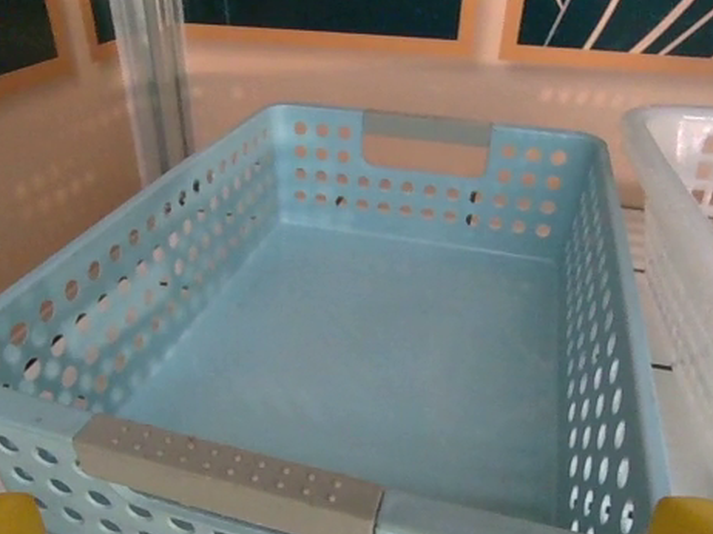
Operator: What's the range from the camera to the spot at (361,256)?
Robot: 15.4in
Operator: Find the depth of the spot at (631,491).
Robot: 6.0in
Operator: what is distance of the spot at (2,131) to the camera
Robot: 14.5in
